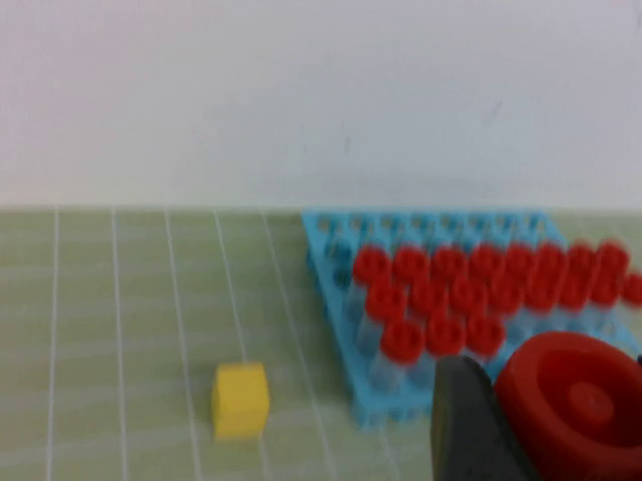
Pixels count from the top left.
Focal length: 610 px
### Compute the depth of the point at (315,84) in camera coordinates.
0.538 meters

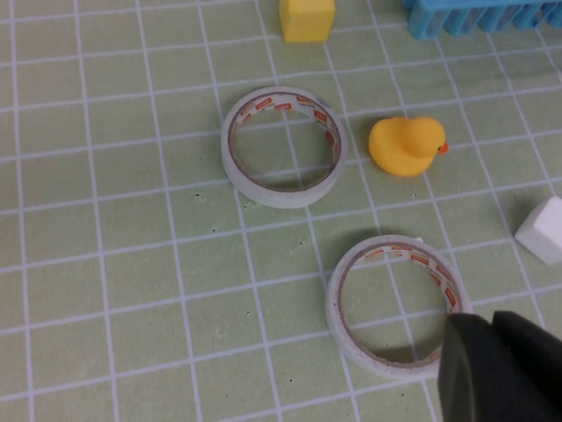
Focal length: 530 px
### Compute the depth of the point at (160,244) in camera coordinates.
0.384 meters

